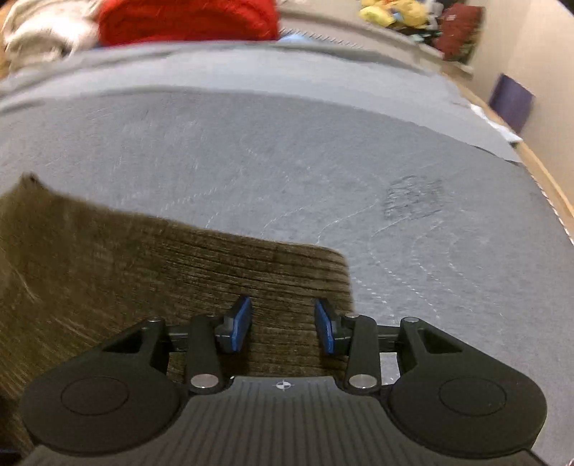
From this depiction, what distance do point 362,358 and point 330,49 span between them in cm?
84.2

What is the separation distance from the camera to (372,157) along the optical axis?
1.103ft

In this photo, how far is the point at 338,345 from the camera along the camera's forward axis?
0.292ft

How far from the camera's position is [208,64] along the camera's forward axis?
0.482 m

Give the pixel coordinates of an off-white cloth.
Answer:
(43, 32)

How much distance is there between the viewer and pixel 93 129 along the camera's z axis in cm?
30.2

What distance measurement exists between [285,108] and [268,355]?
373mm

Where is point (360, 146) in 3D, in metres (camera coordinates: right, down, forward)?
(0.105, -0.131, 0.348)

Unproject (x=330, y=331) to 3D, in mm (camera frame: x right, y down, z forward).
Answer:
(17, 34, 96)

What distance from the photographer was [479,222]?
295mm

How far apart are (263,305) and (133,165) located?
9.15 inches

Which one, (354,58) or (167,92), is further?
(354,58)

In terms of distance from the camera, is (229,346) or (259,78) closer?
(229,346)

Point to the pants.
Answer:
(107,258)

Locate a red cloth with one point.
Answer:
(187, 18)

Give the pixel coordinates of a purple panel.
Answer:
(511, 102)

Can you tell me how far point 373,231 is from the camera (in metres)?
0.251

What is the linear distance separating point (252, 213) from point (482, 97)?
4.566 feet

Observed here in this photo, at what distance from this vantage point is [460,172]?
1.208 feet

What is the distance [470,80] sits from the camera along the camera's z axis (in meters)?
0.959

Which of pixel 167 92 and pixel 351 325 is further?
pixel 167 92
